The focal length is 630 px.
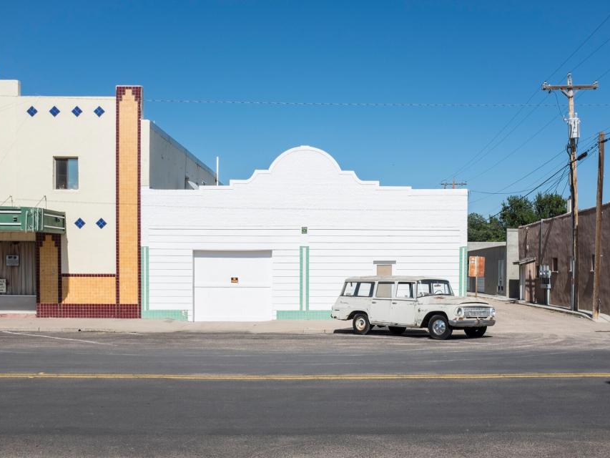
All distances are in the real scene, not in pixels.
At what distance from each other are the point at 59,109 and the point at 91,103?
121cm

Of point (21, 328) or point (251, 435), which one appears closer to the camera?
point (251, 435)

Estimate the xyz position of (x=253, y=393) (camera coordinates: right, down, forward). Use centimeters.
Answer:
(-81, 260, 998)

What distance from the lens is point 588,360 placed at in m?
13.4

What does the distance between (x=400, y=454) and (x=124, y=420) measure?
3.70 m

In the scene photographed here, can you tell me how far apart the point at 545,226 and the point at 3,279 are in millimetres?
26669

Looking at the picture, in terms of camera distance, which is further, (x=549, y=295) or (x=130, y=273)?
(x=549, y=295)

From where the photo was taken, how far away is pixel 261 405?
9.18 meters

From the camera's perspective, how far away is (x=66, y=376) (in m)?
11.5

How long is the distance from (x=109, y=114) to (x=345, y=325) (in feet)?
38.4

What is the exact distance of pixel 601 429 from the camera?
7.86m

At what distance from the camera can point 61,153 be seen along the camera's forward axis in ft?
77.9

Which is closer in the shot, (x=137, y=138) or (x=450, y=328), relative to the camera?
(x=450, y=328)

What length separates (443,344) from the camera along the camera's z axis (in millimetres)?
16536

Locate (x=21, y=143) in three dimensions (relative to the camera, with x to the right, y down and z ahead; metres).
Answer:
(-10.55, -3.18, 23.71)

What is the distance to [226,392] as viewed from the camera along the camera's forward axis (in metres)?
10.1

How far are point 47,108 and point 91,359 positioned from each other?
1332cm

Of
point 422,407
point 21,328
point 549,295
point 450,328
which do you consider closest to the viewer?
point 422,407

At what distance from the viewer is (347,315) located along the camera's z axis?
19.5 m

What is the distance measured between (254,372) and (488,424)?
519 centimetres

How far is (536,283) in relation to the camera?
3535 cm

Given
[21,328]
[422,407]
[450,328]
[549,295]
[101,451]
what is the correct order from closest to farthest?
[101,451]
[422,407]
[450,328]
[21,328]
[549,295]

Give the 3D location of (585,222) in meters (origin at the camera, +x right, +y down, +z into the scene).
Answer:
(12.59, -0.27, 28.14)
